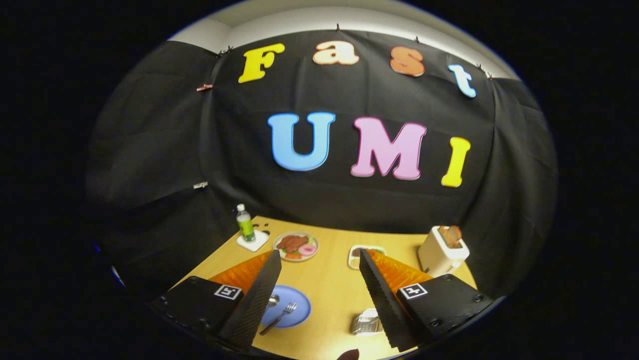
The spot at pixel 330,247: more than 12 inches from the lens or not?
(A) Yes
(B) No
(A) Yes
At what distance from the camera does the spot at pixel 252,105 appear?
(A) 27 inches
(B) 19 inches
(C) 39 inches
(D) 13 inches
(A) 27 inches
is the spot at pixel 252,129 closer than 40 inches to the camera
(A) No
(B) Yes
(B) Yes
